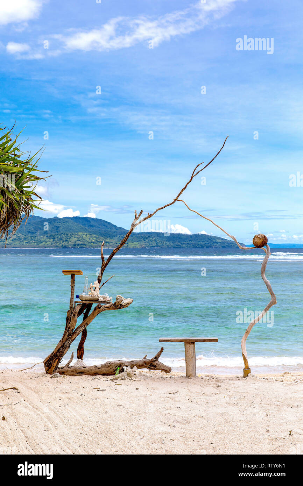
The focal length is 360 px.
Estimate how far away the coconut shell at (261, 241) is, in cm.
675.8
